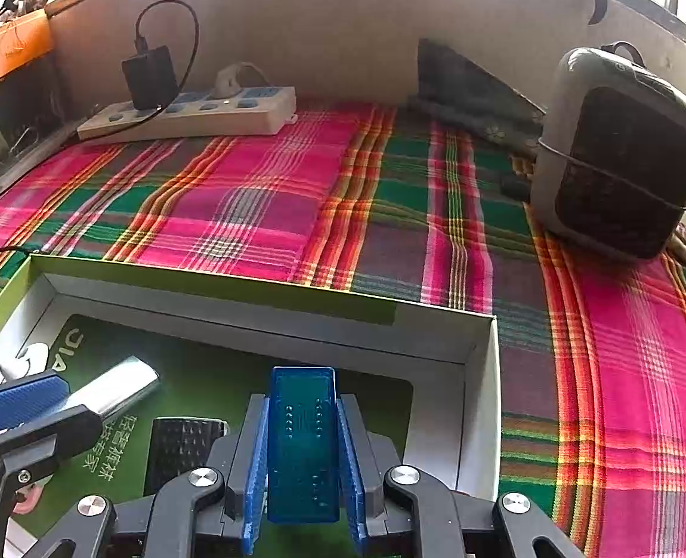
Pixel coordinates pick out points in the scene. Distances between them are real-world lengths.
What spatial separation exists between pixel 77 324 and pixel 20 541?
0.406ft

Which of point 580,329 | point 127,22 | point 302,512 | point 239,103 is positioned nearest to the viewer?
point 302,512

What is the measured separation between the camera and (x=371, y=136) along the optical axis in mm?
317

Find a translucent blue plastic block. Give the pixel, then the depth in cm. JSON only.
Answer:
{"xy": [304, 444], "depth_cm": 11.0}

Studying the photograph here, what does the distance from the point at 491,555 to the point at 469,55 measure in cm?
39.6

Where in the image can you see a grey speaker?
(620, 152)

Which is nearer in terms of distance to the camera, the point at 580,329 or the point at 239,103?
the point at 580,329

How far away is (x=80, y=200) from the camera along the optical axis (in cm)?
25.8

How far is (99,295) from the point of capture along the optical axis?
167 millimetres

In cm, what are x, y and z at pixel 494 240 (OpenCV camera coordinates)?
(9.8, -2.6, 22.2)

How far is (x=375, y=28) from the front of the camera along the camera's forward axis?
0.318 m

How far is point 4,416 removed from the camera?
8.8cm

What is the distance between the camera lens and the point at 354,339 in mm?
151

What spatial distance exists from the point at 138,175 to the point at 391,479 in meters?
0.313

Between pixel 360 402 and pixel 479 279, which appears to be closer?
pixel 360 402

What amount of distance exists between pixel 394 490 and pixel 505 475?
0.082 metres

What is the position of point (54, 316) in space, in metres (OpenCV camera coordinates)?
(-0.170, 0.018, 0.169)

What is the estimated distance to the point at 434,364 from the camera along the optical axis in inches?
5.91

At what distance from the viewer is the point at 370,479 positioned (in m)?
0.075
